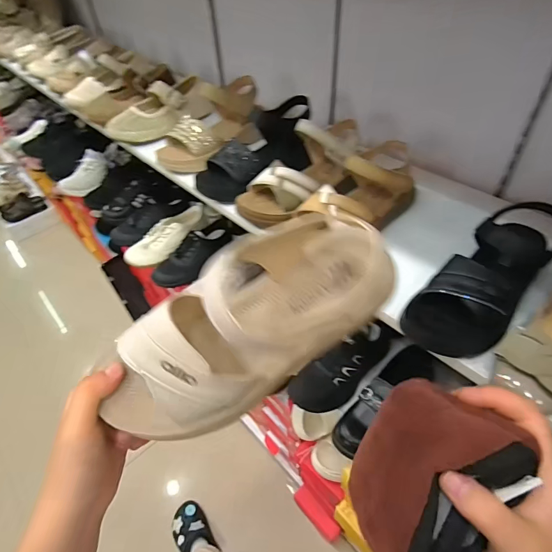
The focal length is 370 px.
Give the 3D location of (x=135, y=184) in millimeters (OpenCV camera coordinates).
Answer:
(-421, -273, 1105)

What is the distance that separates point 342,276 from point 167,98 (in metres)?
0.664

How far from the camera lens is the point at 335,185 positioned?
22.73 inches

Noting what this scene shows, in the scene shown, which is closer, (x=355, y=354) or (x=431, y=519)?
(x=431, y=519)

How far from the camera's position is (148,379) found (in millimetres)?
241

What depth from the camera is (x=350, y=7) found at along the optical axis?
726 mm

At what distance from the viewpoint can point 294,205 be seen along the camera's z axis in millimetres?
523

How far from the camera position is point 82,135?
142.3cm

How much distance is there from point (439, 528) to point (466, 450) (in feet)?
0.174

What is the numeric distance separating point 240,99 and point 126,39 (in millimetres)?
834

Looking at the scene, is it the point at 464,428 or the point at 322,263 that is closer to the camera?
the point at 464,428

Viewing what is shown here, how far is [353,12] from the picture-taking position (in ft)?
2.393

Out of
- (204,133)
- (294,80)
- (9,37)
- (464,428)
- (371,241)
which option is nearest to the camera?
(464,428)

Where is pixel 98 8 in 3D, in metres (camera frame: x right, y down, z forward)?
(-0.611, -0.922, 1.270)

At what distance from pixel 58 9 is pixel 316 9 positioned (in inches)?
47.82

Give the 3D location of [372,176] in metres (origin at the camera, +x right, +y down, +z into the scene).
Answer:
(0.130, -0.134, 0.495)

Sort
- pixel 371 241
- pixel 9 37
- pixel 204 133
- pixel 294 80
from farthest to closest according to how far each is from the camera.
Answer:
pixel 9 37 → pixel 294 80 → pixel 204 133 → pixel 371 241

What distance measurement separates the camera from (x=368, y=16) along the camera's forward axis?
0.725 metres

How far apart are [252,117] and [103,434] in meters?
0.503

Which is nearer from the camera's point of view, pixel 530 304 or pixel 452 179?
pixel 530 304

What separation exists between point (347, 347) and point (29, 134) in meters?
1.468

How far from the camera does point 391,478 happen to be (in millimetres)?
209

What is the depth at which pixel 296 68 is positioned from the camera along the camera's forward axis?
0.744 m
